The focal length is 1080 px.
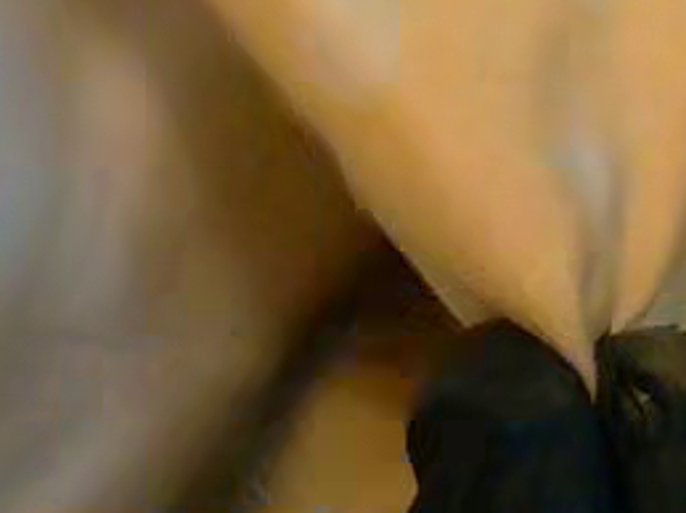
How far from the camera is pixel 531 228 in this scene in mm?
85

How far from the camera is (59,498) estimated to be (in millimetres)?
171

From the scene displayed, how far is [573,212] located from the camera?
86 millimetres

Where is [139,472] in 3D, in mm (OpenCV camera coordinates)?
(-33, 36, 184)

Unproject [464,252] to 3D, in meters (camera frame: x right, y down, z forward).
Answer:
(0.010, 0.000, 0.086)

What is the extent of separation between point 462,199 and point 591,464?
0.024 metres

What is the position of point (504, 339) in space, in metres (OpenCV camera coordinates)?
(0.013, 0.007, 0.084)

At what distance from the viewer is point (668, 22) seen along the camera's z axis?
0.095 metres

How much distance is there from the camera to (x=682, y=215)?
0.300ft

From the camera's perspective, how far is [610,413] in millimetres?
79

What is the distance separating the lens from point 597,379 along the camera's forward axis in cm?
8.2

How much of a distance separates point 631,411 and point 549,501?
0.013 metres

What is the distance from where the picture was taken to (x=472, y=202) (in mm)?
85

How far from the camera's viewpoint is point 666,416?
74mm
